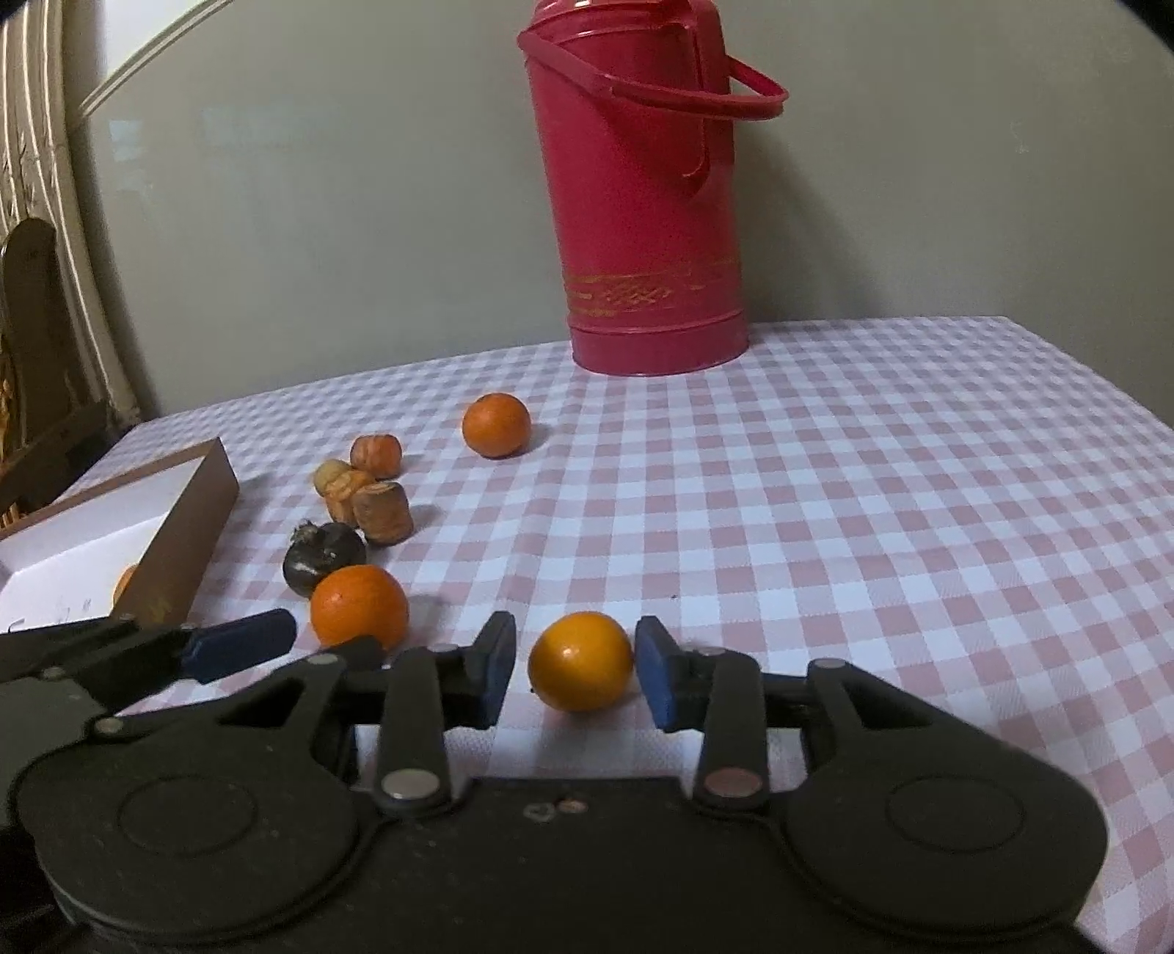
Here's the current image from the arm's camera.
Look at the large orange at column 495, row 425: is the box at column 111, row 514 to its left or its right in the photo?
left

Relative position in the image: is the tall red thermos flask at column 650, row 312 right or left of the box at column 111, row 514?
right

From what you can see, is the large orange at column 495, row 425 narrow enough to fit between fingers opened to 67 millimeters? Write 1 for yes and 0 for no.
1

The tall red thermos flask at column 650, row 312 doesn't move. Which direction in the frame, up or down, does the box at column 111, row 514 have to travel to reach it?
up

